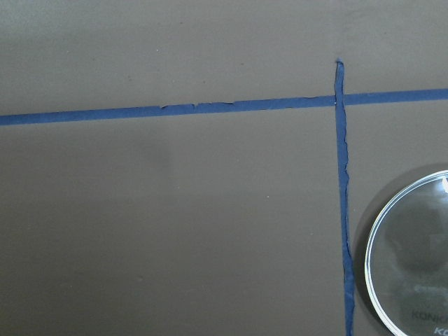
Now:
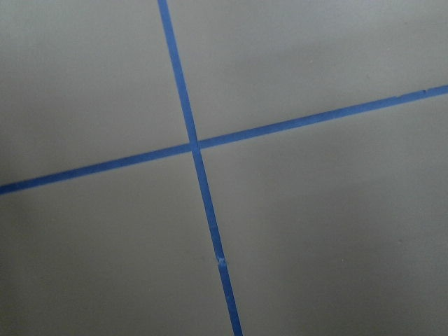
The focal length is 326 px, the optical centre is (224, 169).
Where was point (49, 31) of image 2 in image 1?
out of view
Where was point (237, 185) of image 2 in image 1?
out of view
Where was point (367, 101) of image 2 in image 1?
[124, 107]
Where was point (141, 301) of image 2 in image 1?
out of view
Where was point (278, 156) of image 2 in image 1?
[16, 152]
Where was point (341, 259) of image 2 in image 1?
[69, 284]
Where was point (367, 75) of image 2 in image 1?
[129, 76]
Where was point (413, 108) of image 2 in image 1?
[177, 123]
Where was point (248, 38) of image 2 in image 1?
[4, 16]
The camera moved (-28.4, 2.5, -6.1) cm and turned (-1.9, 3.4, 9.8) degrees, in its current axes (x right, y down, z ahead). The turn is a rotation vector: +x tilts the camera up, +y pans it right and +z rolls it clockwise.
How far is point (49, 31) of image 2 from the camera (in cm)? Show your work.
In image 1: out of view, so can't triangulate
Depth ≈ 35.6 cm
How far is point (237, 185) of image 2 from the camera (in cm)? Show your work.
In image 1: out of view, so can't triangulate
Depth ≈ 36.7 cm
